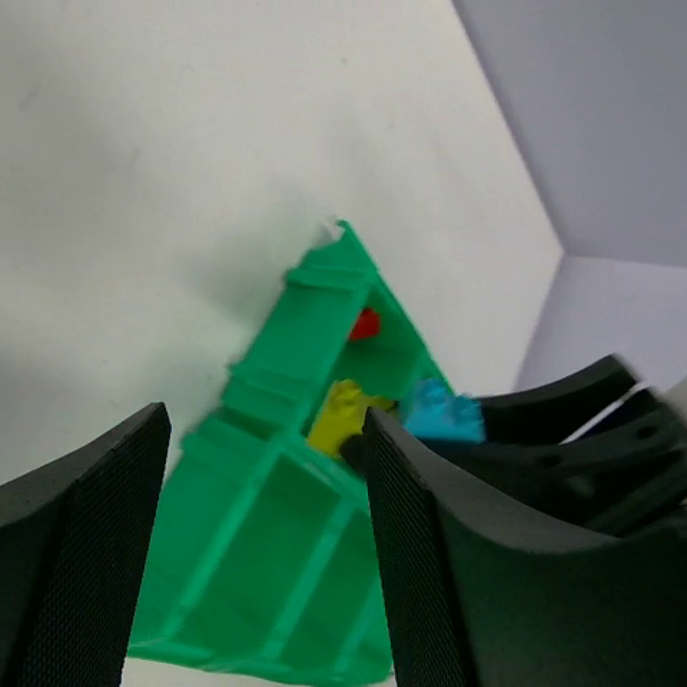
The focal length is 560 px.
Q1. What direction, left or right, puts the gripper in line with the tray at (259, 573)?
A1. Left.

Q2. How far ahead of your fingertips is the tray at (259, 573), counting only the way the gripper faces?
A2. Approx. 2.5 inches.

